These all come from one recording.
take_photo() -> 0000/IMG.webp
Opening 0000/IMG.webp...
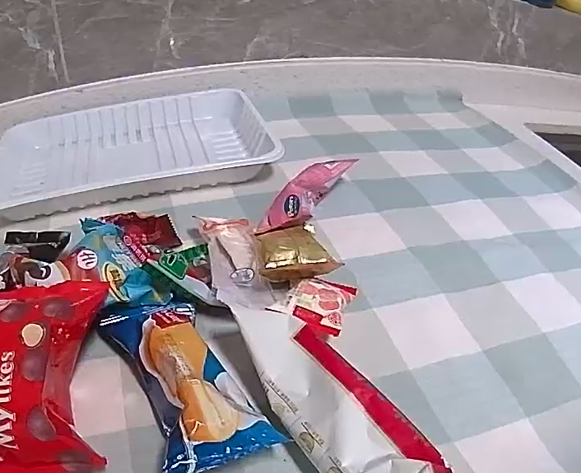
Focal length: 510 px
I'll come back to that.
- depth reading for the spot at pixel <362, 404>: 25.1cm
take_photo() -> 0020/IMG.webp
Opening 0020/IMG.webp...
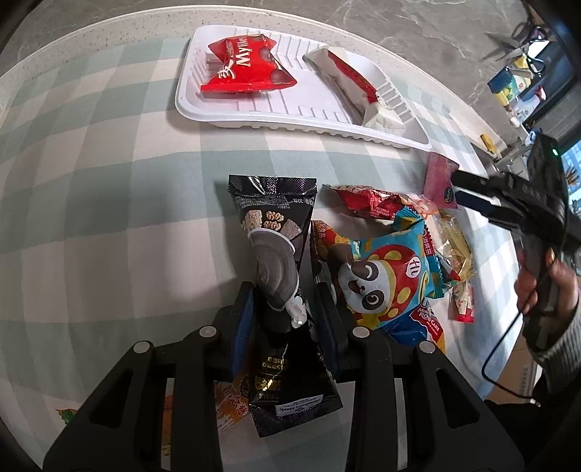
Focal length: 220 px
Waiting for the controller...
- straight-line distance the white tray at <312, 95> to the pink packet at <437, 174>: 20.0cm
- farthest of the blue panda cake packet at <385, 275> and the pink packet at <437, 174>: the pink packet
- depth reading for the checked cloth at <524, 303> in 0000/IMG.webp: 39.2cm
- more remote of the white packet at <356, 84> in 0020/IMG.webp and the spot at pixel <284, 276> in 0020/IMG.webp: the white packet at <356, 84> in 0020/IMG.webp
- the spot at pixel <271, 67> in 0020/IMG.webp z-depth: 16.6cm
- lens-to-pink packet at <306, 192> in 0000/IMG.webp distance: 48.9cm
